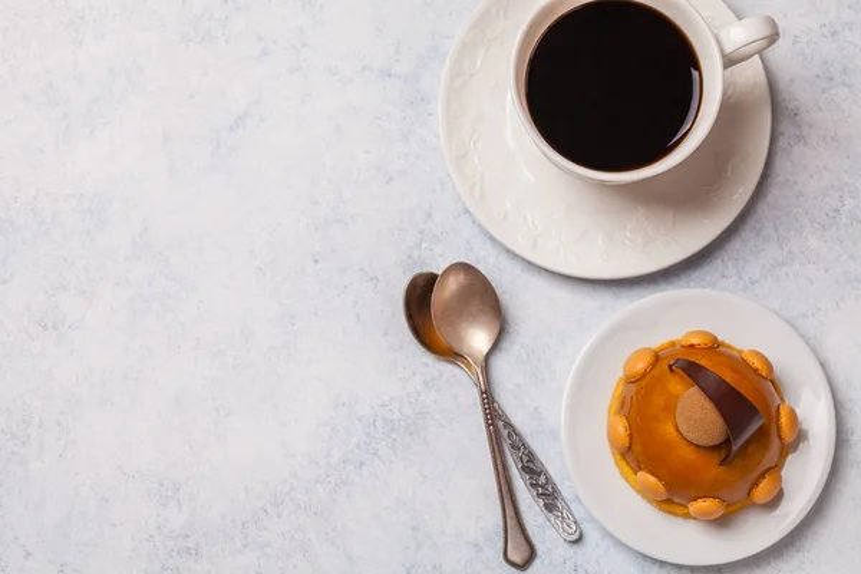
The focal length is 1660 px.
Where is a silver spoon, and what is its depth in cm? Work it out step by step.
Position in the image: (474, 343)
Edge pixels: (457, 263), (523, 567)
Size in pixels = √((523 − 457)² + (567 − 263)²) = 311 px
Real size ≈ 14.2 cm
Distance from the camera = focal length × real size / size in pixels = 1660 × 14.2 / 311 = 75.8 cm
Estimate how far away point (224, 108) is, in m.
0.781
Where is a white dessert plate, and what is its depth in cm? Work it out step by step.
Position in the image: (623, 497)
Edge pixels: (692, 563), (698, 290)
Size in pixels = √((698 − 692)² + (563 − 290)²) = 273 px
Real size ≈ 12.1 cm
Distance from the camera = focal length × real size / size in pixels = 1660 × 12.1 / 273 = 73.6 cm
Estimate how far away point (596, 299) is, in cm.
76.0
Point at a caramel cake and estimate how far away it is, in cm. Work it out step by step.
Position in the image: (700, 426)
Edge pixels: (623, 366), (779, 490)
Size in pixels = √((779 − 623)² + (490 − 366)²) = 199 px
Real size ≈ 8.6 cm
Distance from the camera = focal length × real size / size in pixels = 1660 × 8.6 / 199 = 71.7 cm
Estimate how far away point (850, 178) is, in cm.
75.6
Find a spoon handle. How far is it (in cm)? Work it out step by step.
Position in the image: (507, 500)
Edge pixels: (478, 368), (523, 568)
Size in pixels = √((523 − 478)² + (568 − 368)²) = 205 px
Real size ≈ 9.4 cm
Distance from the camera = focal length × real size / size in pixels = 1660 × 9.4 / 205 = 76.1 cm
